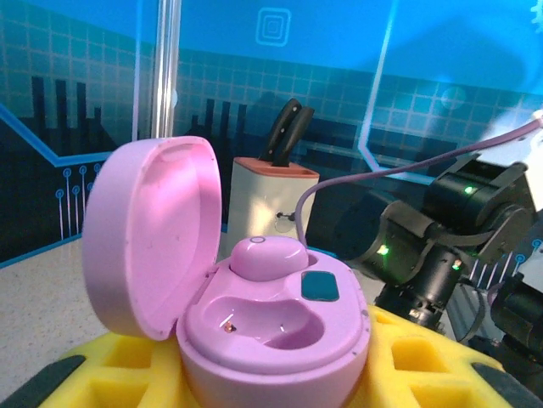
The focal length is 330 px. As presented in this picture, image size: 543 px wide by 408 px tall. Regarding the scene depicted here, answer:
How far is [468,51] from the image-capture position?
62.5 centimetres

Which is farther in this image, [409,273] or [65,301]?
[65,301]

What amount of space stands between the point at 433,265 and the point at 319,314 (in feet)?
0.889

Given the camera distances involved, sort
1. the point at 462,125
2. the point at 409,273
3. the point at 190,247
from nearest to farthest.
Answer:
the point at 190,247 < the point at 409,273 < the point at 462,125

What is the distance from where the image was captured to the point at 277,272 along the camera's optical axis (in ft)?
0.267

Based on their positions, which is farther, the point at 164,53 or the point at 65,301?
the point at 164,53

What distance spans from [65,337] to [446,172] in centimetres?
47.8

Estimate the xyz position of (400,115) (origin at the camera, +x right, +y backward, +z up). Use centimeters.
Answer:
(27.0, -68.6, 18.4)

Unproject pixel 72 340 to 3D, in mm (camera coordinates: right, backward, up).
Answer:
(-243, -399, -167)

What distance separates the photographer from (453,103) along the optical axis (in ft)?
2.138

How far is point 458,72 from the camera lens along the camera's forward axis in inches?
25.10

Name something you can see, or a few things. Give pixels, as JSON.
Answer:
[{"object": "charging case", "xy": [271, 341]}]

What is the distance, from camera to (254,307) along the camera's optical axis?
2.78 inches

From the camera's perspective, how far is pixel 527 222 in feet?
0.887

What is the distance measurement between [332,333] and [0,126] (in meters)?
0.640

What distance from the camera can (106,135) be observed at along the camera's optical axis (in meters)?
0.710

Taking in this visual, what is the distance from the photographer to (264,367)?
5.3 centimetres

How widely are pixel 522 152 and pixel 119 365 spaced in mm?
342
